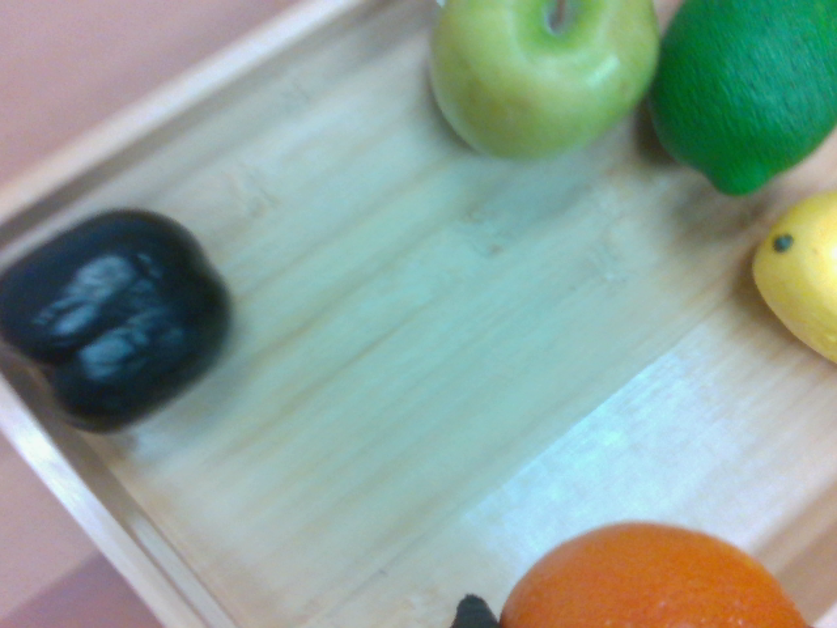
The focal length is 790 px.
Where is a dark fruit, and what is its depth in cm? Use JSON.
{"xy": [111, 315], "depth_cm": 21.7}
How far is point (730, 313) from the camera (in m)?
0.29
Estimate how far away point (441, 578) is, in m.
0.27
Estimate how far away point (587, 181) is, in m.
0.28
